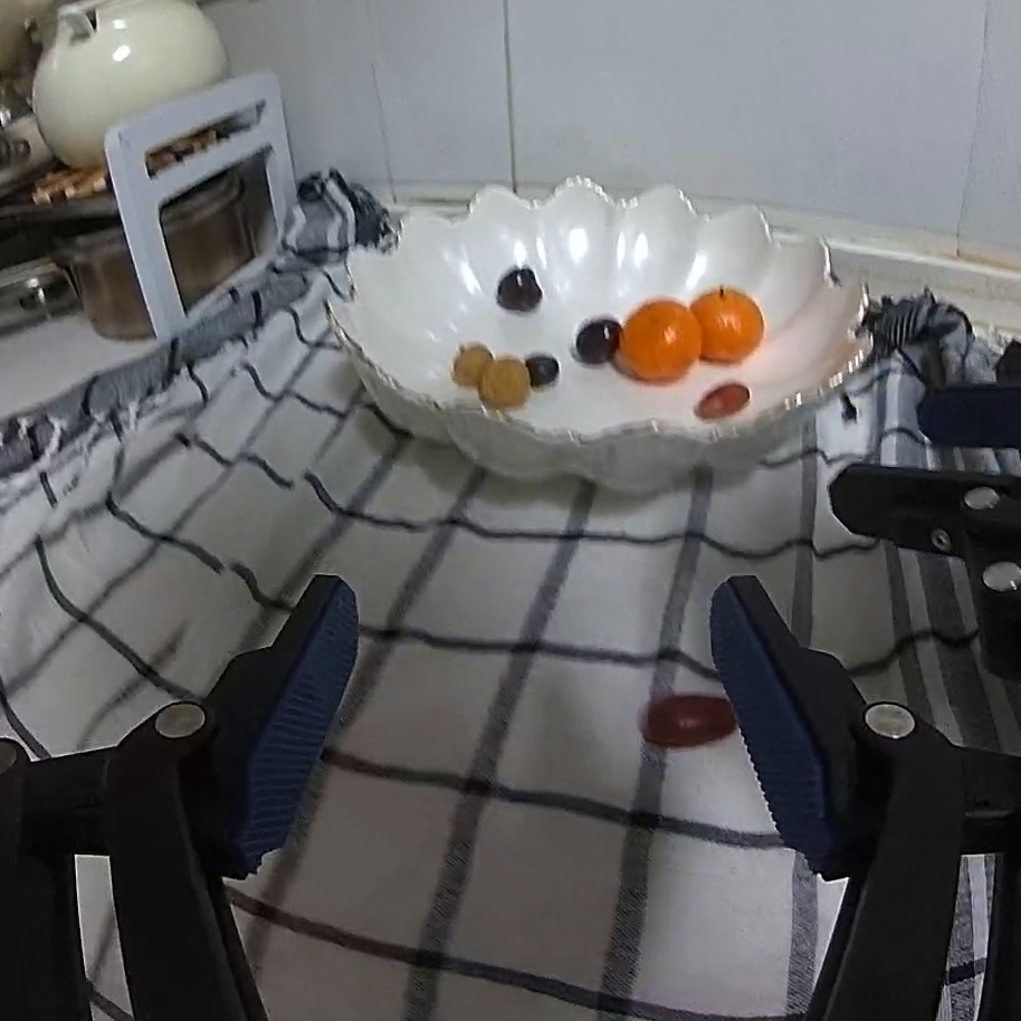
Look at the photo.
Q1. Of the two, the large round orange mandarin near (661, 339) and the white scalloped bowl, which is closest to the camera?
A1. the large round orange mandarin

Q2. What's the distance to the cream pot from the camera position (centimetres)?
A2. 36.0 cm

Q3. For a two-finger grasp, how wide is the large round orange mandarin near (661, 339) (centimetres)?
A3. 4.4 cm

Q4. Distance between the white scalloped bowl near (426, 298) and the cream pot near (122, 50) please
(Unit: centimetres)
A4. 28.3 cm

